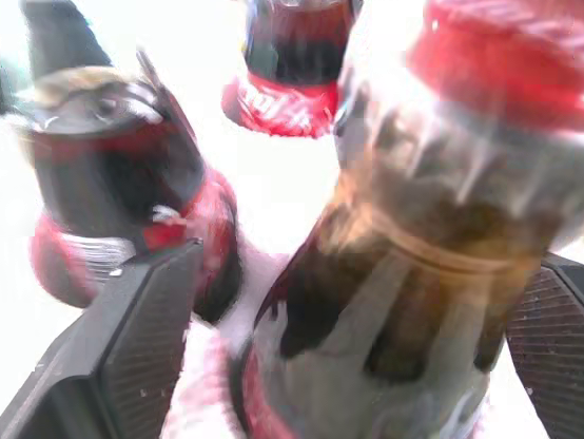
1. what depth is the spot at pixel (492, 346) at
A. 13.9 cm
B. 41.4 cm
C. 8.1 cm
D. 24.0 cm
C. 8.1 cm
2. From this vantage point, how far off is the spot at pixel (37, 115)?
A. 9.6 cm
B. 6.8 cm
A. 9.6 cm
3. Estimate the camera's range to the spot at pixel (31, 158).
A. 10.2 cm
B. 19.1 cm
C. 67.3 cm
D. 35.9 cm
A. 10.2 cm
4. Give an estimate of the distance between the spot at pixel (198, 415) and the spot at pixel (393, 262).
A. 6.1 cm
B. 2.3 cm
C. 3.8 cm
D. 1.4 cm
A. 6.1 cm
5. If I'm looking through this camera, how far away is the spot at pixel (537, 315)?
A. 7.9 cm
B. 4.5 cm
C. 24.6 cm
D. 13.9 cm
A. 7.9 cm
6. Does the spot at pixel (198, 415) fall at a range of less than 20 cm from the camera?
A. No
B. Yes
B. Yes
